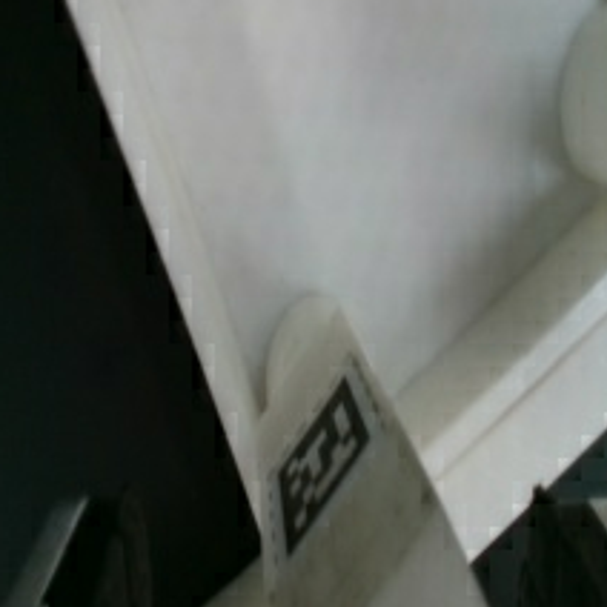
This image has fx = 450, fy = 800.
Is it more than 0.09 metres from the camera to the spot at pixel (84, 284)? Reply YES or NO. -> YES
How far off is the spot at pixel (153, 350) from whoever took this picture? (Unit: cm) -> approximately 14.8 centimetres
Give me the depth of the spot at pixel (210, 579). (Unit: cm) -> approximately 16.3 centimetres
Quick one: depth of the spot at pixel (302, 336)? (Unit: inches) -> approximately 5.6 inches
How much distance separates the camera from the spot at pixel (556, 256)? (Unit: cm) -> approximately 15.5 centimetres
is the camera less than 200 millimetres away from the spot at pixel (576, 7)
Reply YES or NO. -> YES
